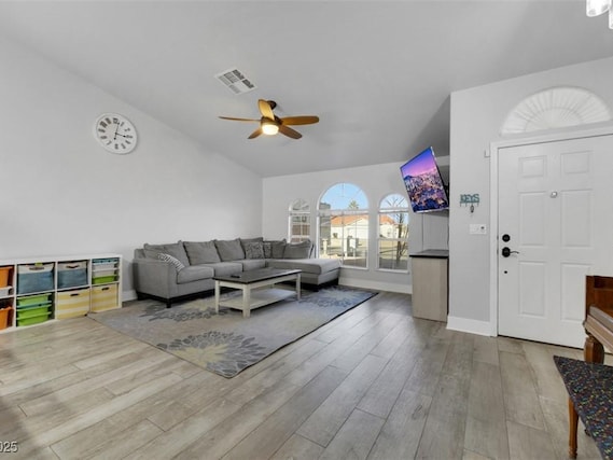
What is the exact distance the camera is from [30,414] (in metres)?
1.69

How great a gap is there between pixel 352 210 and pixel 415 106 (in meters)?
2.59

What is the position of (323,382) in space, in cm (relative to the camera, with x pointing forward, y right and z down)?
(209, 13, 115)

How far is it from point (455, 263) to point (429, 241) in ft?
5.71

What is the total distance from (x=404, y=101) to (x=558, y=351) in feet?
10.3

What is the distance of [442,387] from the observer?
2.06 metres

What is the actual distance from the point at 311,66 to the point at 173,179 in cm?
331

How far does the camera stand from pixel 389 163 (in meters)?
5.33

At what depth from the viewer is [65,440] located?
1491 mm

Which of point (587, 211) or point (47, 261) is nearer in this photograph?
point (587, 211)

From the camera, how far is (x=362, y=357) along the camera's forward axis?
8.30 ft

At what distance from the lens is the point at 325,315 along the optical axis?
3.69m

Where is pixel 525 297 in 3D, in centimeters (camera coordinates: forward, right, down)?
(296, 229, 71)

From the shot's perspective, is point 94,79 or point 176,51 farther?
point 94,79

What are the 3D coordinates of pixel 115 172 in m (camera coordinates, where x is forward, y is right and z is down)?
(4.30, -2.99, -0.89)

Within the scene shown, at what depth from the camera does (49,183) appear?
3648 mm

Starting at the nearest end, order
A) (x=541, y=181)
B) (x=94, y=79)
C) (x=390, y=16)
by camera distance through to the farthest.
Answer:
(x=390, y=16)
(x=541, y=181)
(x=94, y=79)

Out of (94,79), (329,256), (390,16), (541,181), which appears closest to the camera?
(390,16)

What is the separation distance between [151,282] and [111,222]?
1.14m

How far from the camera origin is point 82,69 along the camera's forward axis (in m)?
3.78

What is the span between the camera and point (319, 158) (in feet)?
18.2

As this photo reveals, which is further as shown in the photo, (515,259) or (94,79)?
(94,79)

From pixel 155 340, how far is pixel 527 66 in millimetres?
4622
